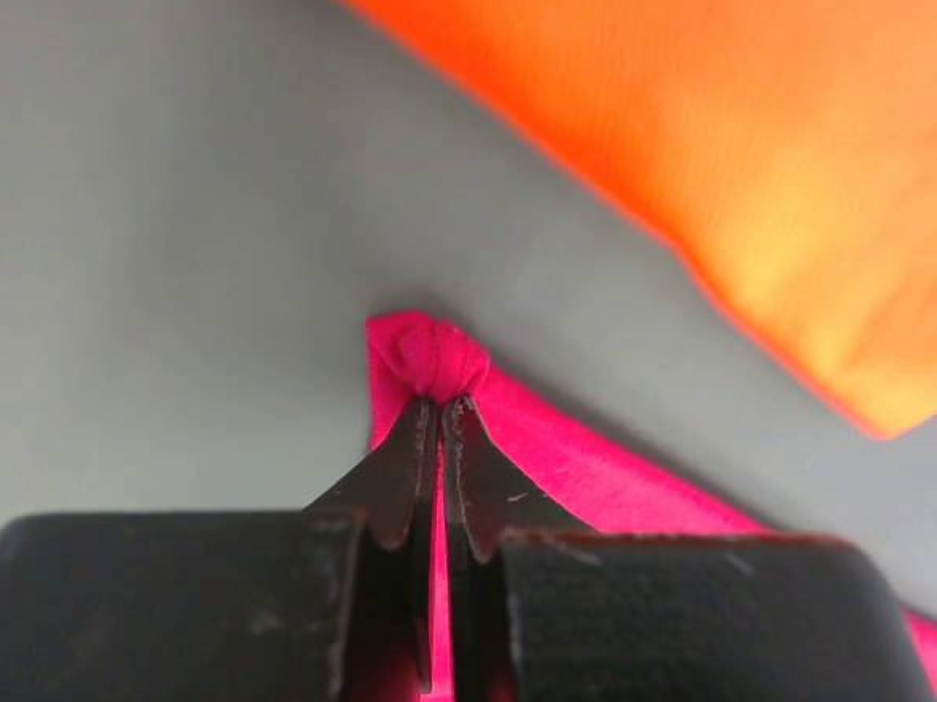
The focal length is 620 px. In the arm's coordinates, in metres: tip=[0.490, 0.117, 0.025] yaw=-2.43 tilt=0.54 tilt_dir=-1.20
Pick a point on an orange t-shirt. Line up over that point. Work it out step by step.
Orange t-shirt: pixel (715, 121)
Going straight down, the gripper lands at: (437, 397)
Error right in the picture ≈ 0.048 m
Error up in the picture ≈ 0.065 m
Picture right, in the arm's axes = (cos(yaw), sin(yaw)) = (cos(-2.43), sin(-2.43)) = (-0.757, -0.653)
Picture up, in the arm's axes = (-sin(yaw), cos(yaw)) = (0.653, -0.757)
Move = error right × picture right + error up × picture up = 0.048 × (-0.757, -0.653) + 0.065 × (0.653, -0.757) = (0.006, -0.081) m
Target = tip + move = (0.490, 0.117) + (0.006, -0.081) = (0.496, 0.036) m
Length of the move = √(0.006² + (-0.081)²) = 0.081 m
Lined up to begin with (within 0.02 m)? 0.081 ≥ 0.02, so no
